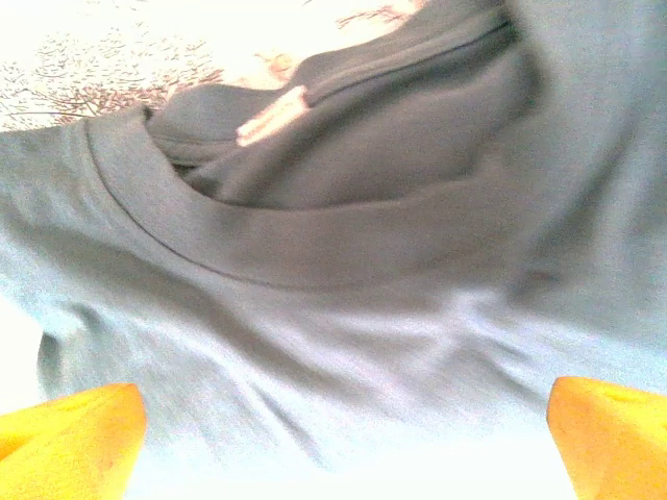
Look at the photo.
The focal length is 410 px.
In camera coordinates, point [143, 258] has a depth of 181 mm.
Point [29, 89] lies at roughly 205 mm from the camera.
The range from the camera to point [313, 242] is 169 mm.
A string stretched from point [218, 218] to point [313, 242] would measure 43 mm.
